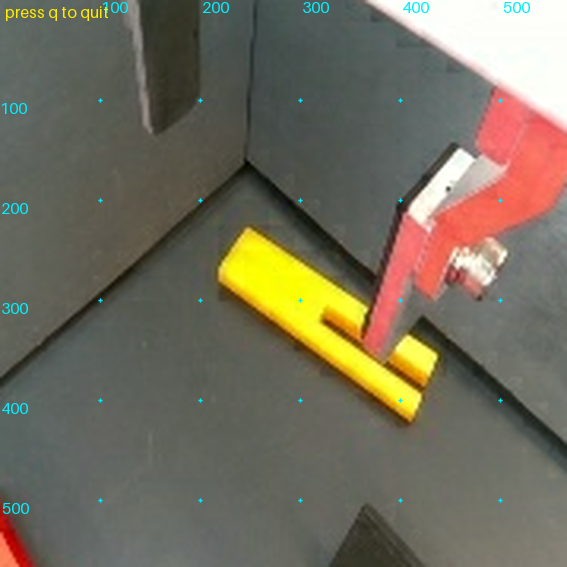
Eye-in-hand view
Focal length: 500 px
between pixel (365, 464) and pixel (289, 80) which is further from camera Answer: pixel (289, 80)
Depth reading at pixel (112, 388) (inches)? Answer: 12.4 inches
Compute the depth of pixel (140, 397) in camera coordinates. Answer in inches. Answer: 12.4 inches
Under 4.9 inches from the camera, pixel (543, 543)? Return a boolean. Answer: false
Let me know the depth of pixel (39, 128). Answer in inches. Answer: 12.5 inches
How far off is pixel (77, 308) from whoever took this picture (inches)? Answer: 13.1 inches
